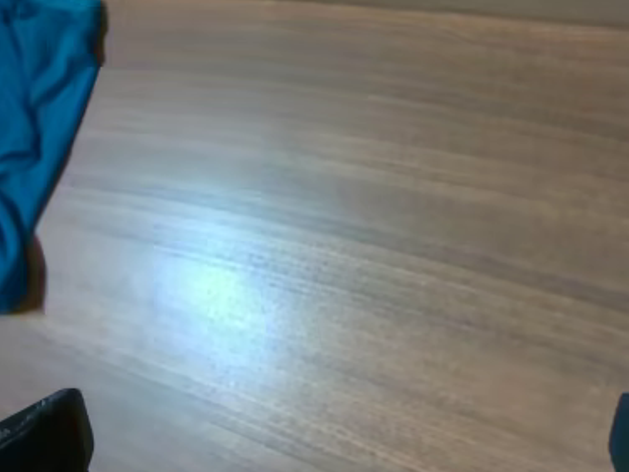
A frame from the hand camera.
How far does point column 315, row 469 lie from the point of view of this shot? Reply in plain English.
I'd estimate 39.1 cm.
hey which is further back, point column 121, row 228 or point column 255, row 322
Reply in plain English.
Point column 121, row 228 is further away.
Tell me: point column 7, row 298 or point column 258, row 447, which is nearer the camera? Reply in plain English.
Point column 258, row 447, it seems.
I'd like to know the distance between point column 121, row 228 and point column 293, row 139. Reply in plain English.
Roughly 18.3 cm.
